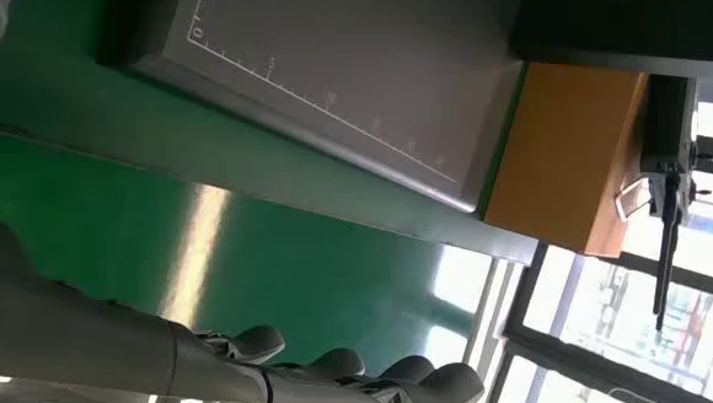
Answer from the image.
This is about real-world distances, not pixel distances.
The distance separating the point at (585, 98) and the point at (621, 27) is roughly 14.8 centimetres.
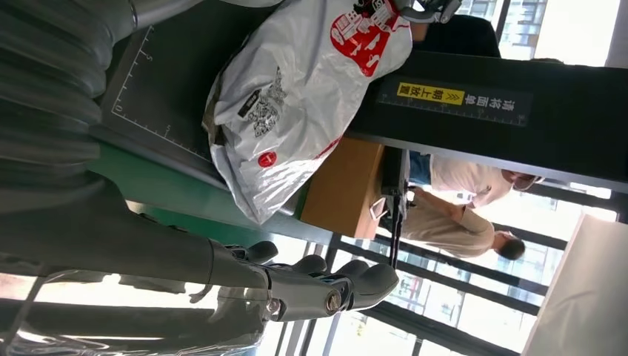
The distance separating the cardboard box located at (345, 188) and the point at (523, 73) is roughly 33.6 centimetres.
